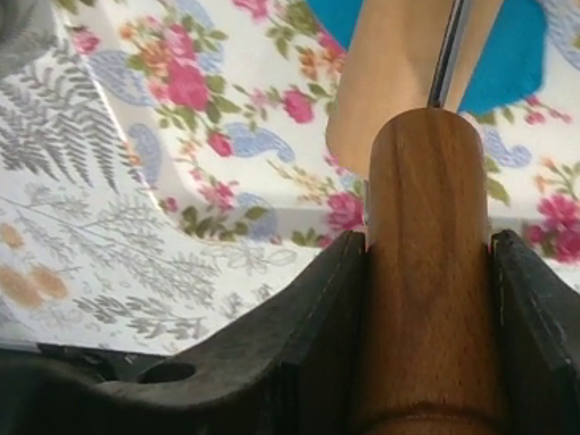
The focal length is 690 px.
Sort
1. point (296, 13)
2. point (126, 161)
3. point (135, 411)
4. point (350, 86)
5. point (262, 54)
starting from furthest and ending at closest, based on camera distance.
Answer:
point (126, 161)
point (262, 54)
point (296, 13)
point (350, 86)
point (135, 411)

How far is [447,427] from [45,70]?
0.32 metres

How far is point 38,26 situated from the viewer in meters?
0.34

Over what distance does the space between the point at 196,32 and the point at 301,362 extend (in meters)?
0.24

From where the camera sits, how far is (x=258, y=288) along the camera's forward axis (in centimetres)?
39.2

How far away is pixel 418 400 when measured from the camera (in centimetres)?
10.3

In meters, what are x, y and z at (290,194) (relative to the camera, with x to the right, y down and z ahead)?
(0.001, -0.011, 0.332)

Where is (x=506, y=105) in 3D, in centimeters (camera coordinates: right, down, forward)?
(8.0, -4.1, 24.3)

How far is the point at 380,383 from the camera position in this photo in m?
0.11

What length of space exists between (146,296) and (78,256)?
5.0 centimetres

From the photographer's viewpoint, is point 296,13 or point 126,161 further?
point 126,161

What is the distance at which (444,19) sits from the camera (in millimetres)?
179

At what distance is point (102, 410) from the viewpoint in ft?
0.13

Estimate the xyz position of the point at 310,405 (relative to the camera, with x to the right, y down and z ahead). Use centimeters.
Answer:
(0.3, 1.9, 7.4)

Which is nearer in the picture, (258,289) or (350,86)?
(350,86)

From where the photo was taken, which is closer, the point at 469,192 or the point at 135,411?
the point at 135,411

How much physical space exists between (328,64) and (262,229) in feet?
0.36

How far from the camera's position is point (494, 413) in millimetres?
102

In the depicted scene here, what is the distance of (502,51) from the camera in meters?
0.23

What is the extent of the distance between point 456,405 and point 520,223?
0.18 meters

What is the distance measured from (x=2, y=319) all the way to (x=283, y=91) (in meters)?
0.38

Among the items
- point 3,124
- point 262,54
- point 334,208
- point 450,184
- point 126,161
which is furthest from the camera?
point 3,124

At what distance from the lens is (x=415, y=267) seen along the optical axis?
0.390 feet
